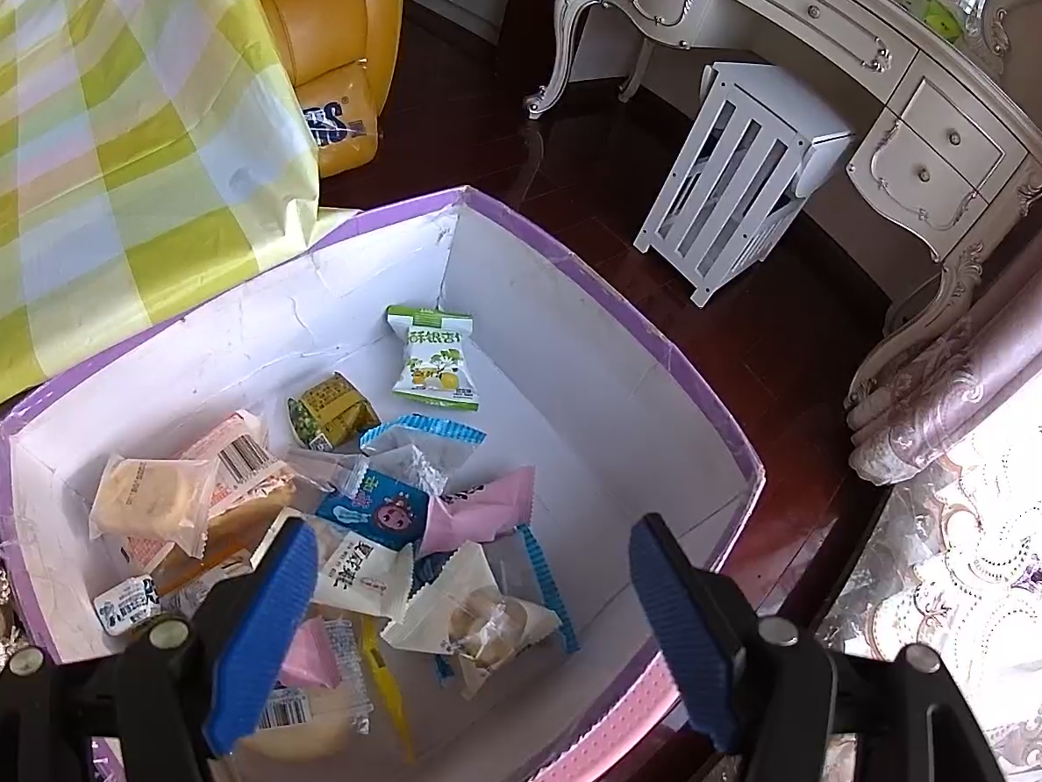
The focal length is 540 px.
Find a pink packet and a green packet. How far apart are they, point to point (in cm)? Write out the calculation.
Pink packet: pixel (482, 510), depth ≈ 29.1 cm
Green packet: pixel (434, 358), depth ≈ 34.4 cm
Gap across the image ≈ 9.1 cm
Depth gap = 34.4 - 29.1 = 5.3 cm
Total distance = √(gap across the image² + depth gap²) = √(9.1² + 5.3²) = 10.5 cm
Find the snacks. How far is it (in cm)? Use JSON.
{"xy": [338, 541], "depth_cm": 25.9}
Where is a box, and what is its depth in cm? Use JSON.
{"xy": [653, 374], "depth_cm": 28.6}
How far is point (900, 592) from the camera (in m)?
0.63
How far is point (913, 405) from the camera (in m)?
0.79
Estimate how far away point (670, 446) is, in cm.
29.3
